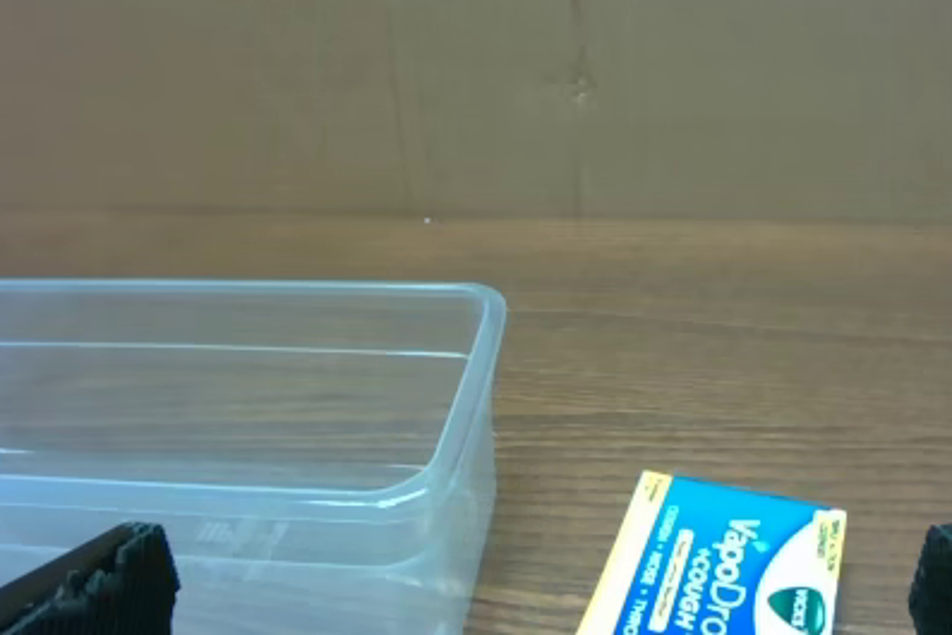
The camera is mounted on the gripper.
How far forward must the end effector still travel before its fingertips draw even with the container located at (15, 413)?
Answer: 26.4 centimetres
What left-right shift would put the TCP in line with the container located at (15, 413)?
Answer: 27.1 centimetres to the left
